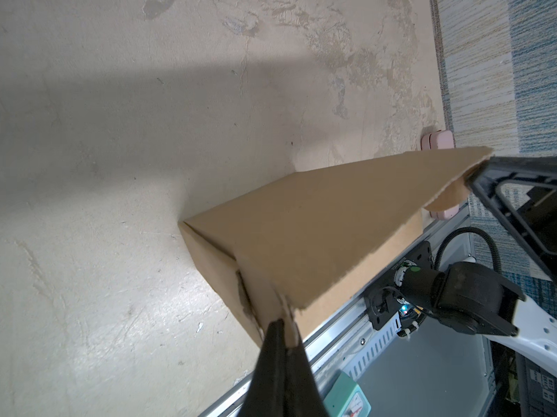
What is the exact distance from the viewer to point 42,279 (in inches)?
7.34

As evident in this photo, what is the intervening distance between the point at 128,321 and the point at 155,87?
20.3 centimetres

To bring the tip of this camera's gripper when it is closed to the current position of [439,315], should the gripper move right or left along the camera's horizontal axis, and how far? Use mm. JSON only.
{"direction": "right", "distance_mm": 231}

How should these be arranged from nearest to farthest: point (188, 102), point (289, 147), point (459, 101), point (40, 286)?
point (40, 286)
point (188, 102)
point (289, 147)
point (459, 101)

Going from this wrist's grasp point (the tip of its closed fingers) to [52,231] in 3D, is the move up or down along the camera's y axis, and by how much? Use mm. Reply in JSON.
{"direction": "up", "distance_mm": 31}

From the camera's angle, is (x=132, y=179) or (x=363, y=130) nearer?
(x=132, y=179)

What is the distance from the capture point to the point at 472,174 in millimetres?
142

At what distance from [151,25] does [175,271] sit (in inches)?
8.58

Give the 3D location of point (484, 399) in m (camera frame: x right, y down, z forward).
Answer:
(0.562, 0.489, 0.633)

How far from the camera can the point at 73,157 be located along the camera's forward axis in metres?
0.19

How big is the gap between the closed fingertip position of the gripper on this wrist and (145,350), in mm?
195

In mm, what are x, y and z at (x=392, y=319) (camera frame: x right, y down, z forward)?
(204, 185, 414)

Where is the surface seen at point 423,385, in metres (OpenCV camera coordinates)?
(0.295, 0.336, 0.473)

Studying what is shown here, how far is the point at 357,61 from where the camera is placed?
0.35 metres

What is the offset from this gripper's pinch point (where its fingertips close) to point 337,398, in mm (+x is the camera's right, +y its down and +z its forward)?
(79, 197, 228)

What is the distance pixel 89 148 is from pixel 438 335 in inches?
25.90

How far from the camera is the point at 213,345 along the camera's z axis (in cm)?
25.6

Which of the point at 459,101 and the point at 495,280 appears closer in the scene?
the point at 495,280

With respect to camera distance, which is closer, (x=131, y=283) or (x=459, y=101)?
(x=131, y=283)

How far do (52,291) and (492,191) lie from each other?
1.053 ft

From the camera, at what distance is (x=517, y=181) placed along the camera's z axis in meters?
0.13

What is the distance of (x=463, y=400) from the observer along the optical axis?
567mm

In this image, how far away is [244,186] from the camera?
26.7 centimetres

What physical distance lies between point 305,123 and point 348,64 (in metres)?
0.13

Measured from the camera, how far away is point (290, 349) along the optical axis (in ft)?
0.26

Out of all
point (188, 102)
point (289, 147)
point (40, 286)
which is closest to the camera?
point (40, 286)

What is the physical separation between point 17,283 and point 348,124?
1.264 ft
